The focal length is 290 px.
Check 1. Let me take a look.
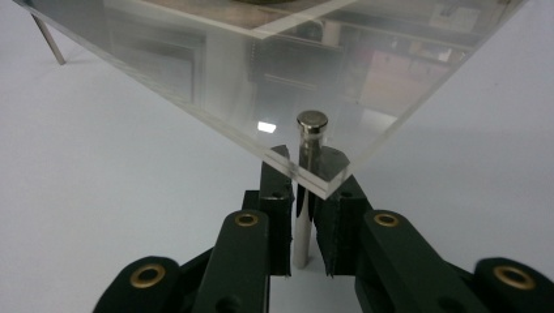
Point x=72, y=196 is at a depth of 163 mm.
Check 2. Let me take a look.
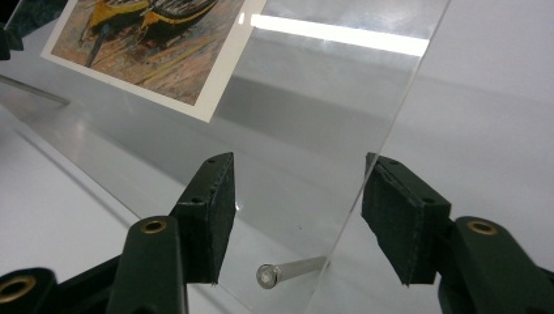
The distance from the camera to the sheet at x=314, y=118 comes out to 215 mm.
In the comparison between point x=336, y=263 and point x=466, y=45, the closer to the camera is point x=336, y=263.
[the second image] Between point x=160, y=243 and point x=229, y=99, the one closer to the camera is point x=160, y=243.
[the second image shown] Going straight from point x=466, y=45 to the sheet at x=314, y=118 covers 143 mm.
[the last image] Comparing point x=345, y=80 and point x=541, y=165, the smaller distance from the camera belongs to point x=541, y=165.
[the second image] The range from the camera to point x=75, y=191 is 217 mm.
